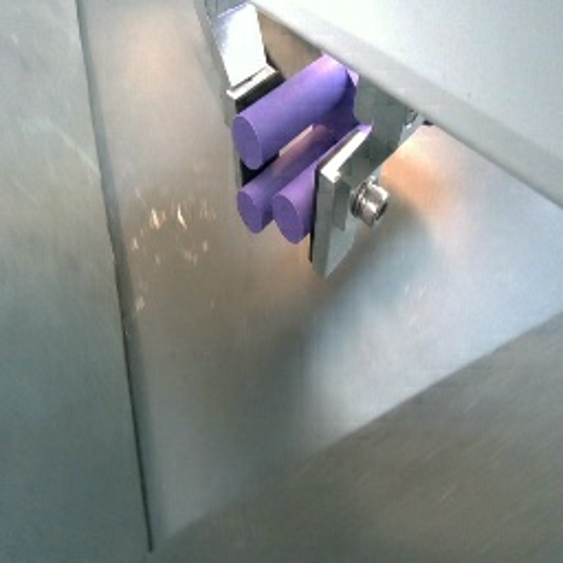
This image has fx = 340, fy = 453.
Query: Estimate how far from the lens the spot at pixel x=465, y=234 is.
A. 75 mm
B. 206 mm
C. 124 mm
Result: B. 206 mm
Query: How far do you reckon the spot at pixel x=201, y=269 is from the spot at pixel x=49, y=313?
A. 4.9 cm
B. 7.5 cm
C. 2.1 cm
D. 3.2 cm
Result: B. 7.5 cm
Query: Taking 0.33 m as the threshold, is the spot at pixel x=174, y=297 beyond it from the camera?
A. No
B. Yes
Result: A. No
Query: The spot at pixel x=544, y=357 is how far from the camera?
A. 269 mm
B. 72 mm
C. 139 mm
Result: C. 139 mm
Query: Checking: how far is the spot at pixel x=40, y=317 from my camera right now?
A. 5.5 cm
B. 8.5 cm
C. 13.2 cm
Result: C. 13.2 cm
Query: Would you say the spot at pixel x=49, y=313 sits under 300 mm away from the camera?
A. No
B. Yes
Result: B. Yes
